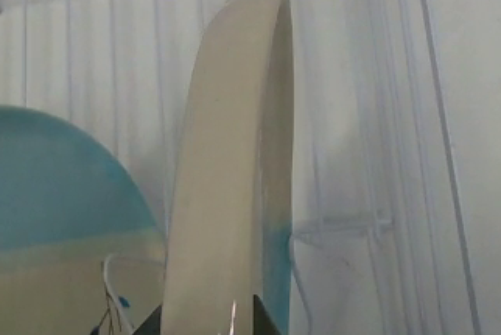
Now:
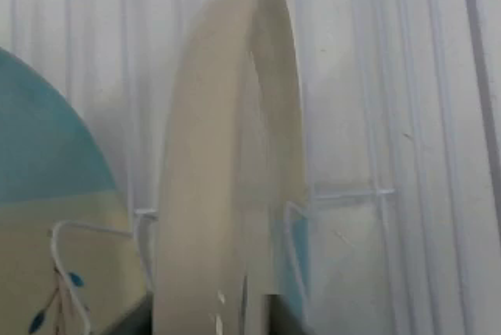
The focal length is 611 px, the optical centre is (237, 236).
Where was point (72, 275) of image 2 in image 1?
[120, 298]
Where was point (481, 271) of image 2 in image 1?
[472, 291]
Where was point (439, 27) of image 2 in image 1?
[431, 79]
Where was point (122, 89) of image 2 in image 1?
[159, 142]
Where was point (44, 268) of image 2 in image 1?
[96, 293]
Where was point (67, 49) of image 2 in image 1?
[114, 109]
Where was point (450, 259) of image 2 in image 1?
[444, 281]
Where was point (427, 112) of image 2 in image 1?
[421, 154]
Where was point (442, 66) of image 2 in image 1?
[434, 113]
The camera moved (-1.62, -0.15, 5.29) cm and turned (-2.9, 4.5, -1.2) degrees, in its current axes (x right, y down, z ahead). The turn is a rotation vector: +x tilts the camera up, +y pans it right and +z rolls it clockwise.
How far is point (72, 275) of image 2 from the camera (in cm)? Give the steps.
In image 1: (120, 298)
Lens distortion: small
With the camera's turn undone = (120, 298) rotated by (2.9, -4.5, 1.2) degrees = (69, 265)
Shift in y = 265 - 275 = -10 px
Pixels from centre = 265 - 236 = 29 px
Depth = (focal length * move down - pixels from centre * move ahead) / shift = (611 * (-0.15) - 29 * 5.29) / (-10) = (-91.65 - 153.41) / (-10) = -245.06 / (-10) = 24.5 cm
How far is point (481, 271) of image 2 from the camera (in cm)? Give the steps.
In image 1: (472, 291)
Lens distortion: small
With the camera's turn undone = (472, 291) rotated by (2.9, -4.5, 1.2) degrees = (417, 263)
Shift in x = 417 - 481 = -64 px
Pixels from centre = 417 - 237 = 180 px
Depth = (focal length * move right - pixels from centre * move ahead) / shift = (611 * (-1.62) - 180 * 5.29) / (-64) = (-989.82 - 952.2) / (-64) = -1942.02 / (-64) = 30.3 cm
